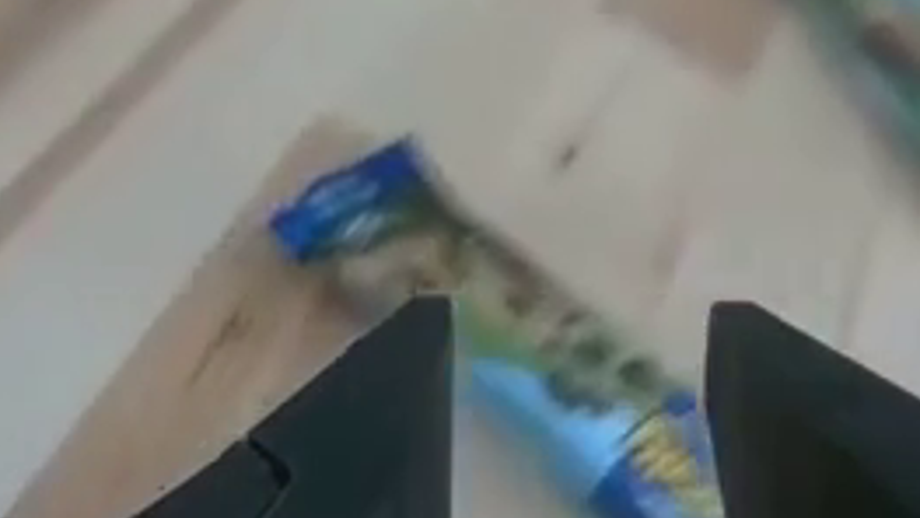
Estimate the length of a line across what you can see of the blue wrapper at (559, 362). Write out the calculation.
True size ~ 2.9 cm
Opposite edges: (505, 424), (598, 319)
Size in pixels = sqrt((598 - 505)**2 + (424 - 319)**2) = 140 px
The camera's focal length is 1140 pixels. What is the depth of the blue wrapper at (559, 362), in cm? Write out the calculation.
Distance = focal length * true size / size in pixels = 1140 * 2.9 / 140 = 23.6 cm
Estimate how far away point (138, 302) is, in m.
0.230
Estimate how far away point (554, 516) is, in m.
0.222
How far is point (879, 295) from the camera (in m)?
0.275
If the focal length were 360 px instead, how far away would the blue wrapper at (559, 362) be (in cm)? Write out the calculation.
Distance = focal length * true size / size in pixels = 360 * 2.9 / 140 = 7.5 cm
